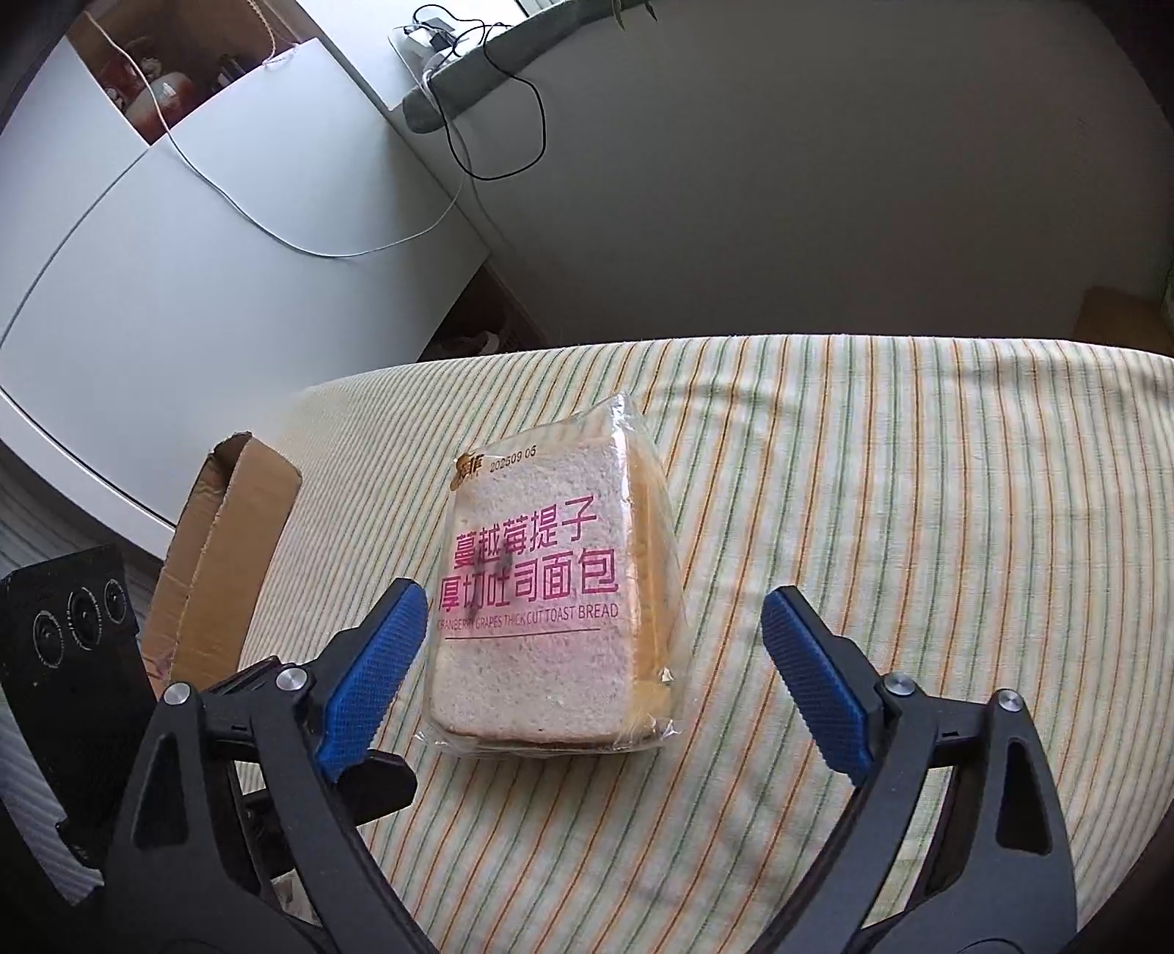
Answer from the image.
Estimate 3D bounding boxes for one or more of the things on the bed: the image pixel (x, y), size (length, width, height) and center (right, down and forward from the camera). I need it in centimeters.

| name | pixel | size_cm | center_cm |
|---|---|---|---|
| packaged toast bread | [558, 621] | [10.2, 8.3, 4.3] | [-1.3, 3.8, 14.2] |

